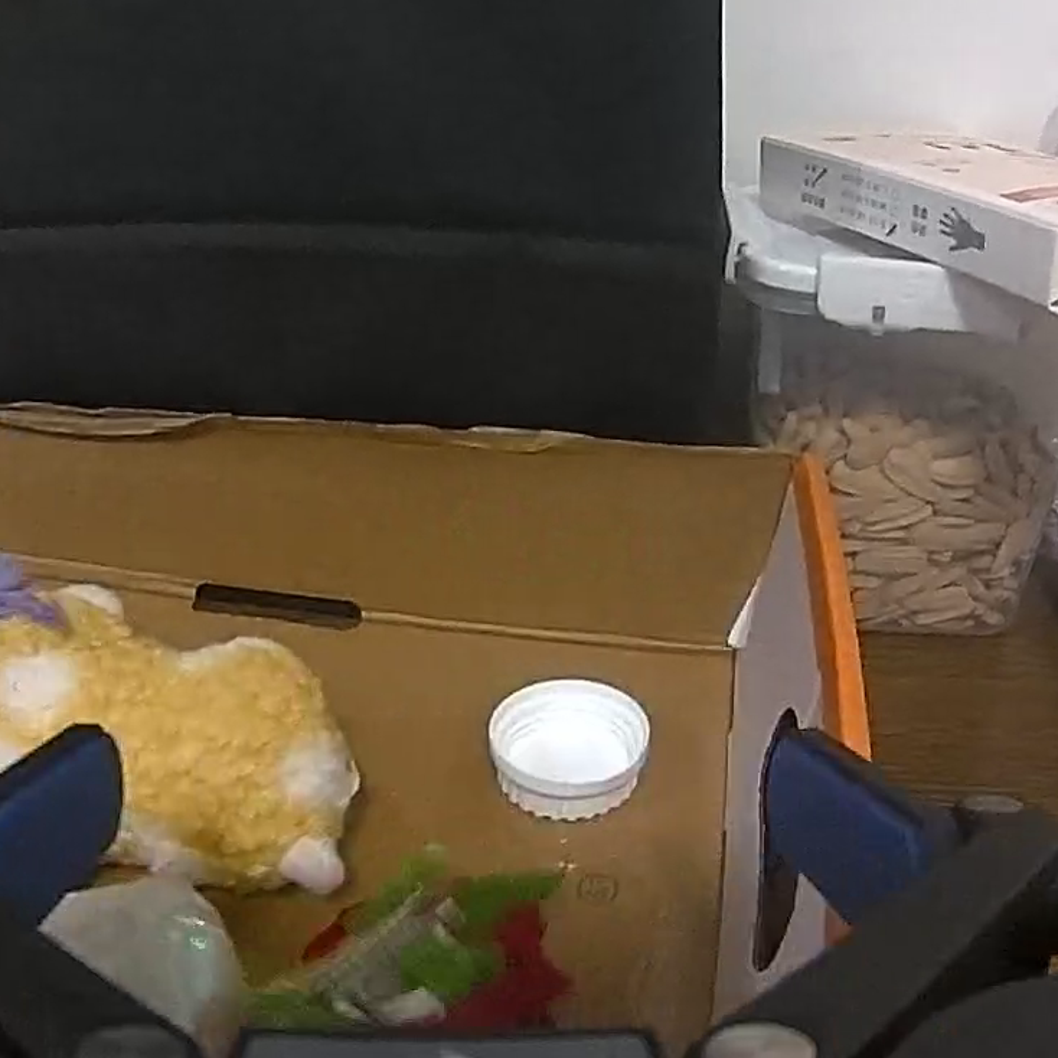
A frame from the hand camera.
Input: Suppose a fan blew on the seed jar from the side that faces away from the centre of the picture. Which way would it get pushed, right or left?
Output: left
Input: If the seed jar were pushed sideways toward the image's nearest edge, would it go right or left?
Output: right
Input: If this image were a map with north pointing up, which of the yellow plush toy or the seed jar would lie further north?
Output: the seed jar
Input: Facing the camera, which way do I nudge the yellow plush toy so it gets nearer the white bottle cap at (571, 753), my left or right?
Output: left
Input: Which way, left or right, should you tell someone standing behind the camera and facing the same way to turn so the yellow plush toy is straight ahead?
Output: left
